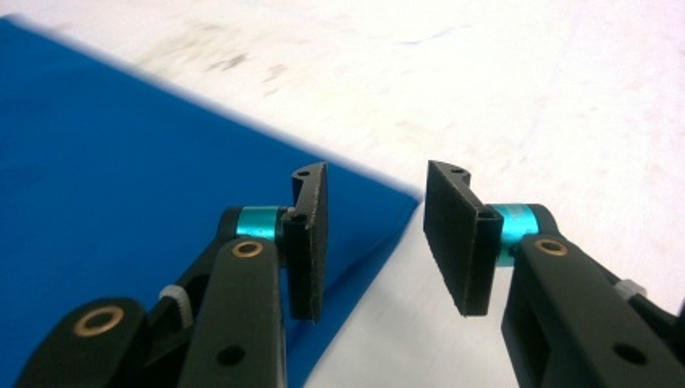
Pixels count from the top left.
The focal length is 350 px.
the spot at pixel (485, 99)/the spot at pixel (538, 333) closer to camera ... the spot at pixel (538, 333)
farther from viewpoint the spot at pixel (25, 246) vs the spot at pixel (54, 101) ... the spot at pixel (54, 101)
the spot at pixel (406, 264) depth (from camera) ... 0.153 m
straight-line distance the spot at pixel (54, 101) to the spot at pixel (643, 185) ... 0.342 m
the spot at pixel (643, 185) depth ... 0.164 m
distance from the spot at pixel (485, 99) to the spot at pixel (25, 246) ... 0.253 m
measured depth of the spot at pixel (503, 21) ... 0.238 m
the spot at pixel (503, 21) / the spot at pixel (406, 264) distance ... 0.189 m
